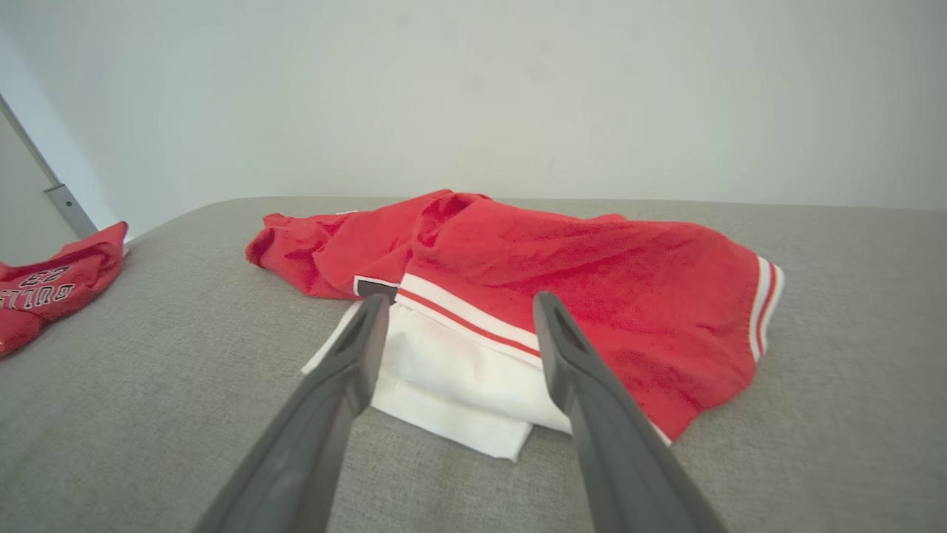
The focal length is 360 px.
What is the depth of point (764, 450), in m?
0.15
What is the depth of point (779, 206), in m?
0.34
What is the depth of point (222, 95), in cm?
64.5
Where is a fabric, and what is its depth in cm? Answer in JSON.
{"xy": [146, 389], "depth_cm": 23.6}
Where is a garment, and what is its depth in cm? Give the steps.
Location: (666, 291)
Edge pixels: (489, 454), (522, 209)
Size in pixels = √((522 - 489)² + (454 - 209)²) = 247 px
Actual size ≈ 12.6 cm
Distance from the camera = focal length × actual size / size in pixels = 360 × 12.6 / 247 = 18.4 cm
